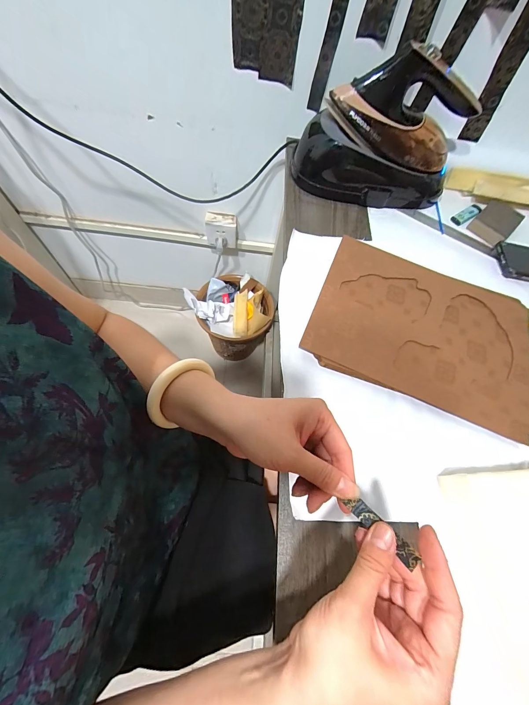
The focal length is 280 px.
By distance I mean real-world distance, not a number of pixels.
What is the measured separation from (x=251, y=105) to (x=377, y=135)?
0.916 feet

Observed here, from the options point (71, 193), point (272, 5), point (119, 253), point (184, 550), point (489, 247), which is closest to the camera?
point (184, 550)

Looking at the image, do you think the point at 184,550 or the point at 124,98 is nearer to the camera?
the point at 184,550

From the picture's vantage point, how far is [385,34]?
18.96 inches

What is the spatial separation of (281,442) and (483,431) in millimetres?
332

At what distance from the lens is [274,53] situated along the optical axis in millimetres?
479

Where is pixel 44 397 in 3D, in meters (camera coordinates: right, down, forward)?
(-0.150, 0.030, 0.194)

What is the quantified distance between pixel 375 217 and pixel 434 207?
0.134m

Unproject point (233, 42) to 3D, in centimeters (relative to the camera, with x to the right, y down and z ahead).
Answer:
(-5.3, -52.6, 48.2)

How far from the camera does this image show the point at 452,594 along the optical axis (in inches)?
7.12

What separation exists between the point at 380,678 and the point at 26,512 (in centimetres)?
23.1

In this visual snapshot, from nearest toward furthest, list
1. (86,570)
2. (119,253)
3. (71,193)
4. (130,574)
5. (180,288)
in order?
(86,570)
(130,574)
(71,193)
(119,253)
(180,288)

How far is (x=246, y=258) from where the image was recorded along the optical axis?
958 mm

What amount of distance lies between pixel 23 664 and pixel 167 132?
2.655ft

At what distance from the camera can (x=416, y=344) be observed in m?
0.429

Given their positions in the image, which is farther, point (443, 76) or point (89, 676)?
point (443, 76)

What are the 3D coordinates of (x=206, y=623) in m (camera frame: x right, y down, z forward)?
(-0.065, 0.304, 0.320)

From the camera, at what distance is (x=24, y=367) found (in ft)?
0.617

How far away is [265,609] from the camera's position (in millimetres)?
324

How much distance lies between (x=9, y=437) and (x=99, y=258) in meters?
1.011

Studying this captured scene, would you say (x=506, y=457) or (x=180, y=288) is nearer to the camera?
(x=506, y=457)

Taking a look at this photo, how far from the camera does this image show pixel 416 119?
0.499m

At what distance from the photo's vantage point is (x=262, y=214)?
79.5 centimetres
